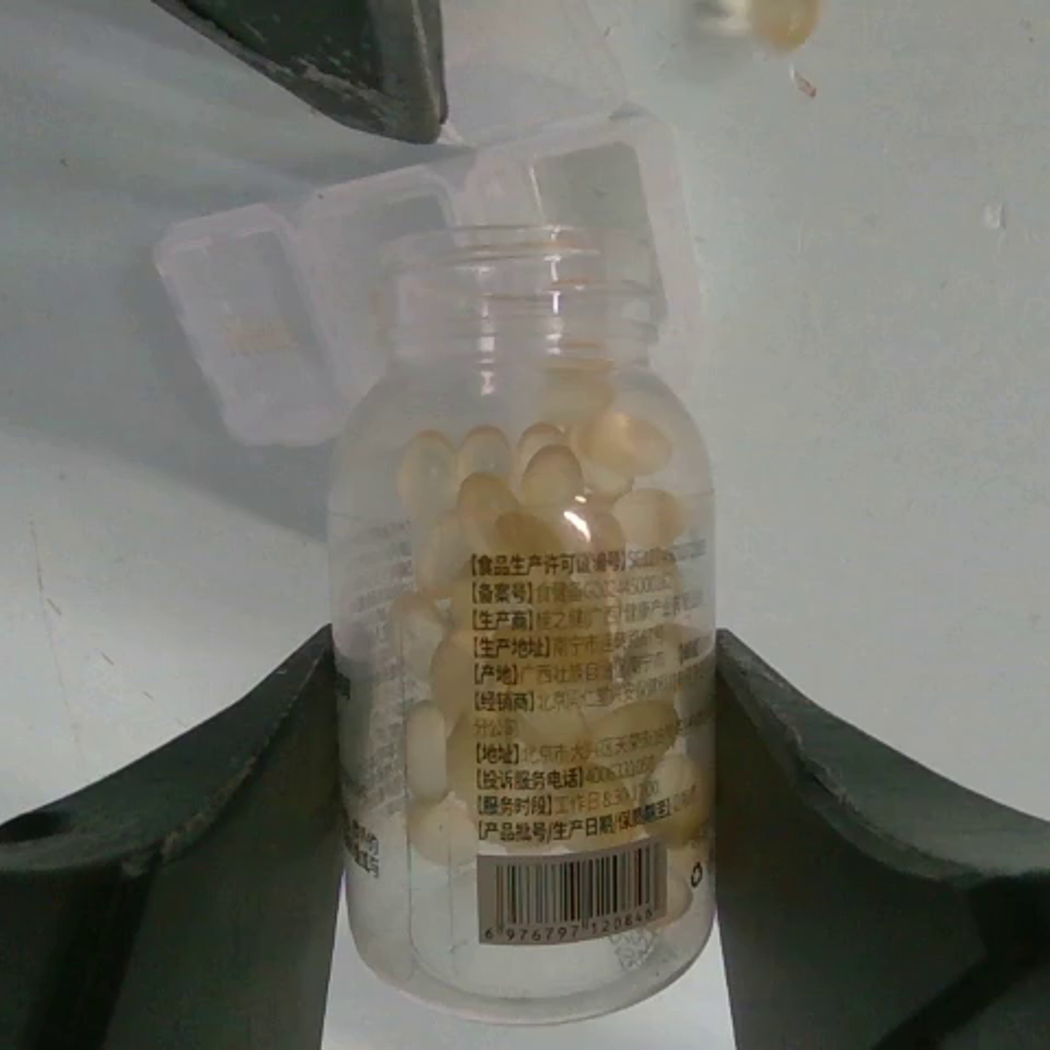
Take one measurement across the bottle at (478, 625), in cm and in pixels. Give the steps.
Real size ≈ 4.8 cm
Edge pixels: (335, 628), (713, 622)
Size in pixels = sqrt((713 - 335)^2 + (628 - 622)^2) = 378 px
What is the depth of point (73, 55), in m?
0.17
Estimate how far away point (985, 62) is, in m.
0.13
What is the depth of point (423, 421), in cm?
11.1
